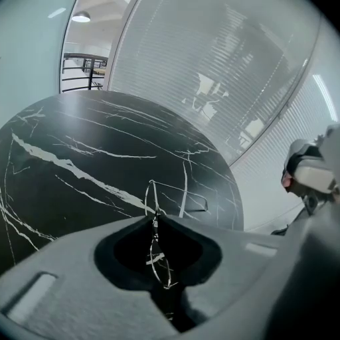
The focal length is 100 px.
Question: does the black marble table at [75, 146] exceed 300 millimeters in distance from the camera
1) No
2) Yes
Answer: 1

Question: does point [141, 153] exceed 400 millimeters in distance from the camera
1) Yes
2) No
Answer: 2

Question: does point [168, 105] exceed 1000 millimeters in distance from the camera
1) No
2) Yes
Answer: 1

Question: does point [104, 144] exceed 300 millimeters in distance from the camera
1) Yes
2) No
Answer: 2

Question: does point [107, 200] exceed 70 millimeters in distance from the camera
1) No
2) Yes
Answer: 2

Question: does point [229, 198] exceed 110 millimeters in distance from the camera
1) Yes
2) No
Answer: 1

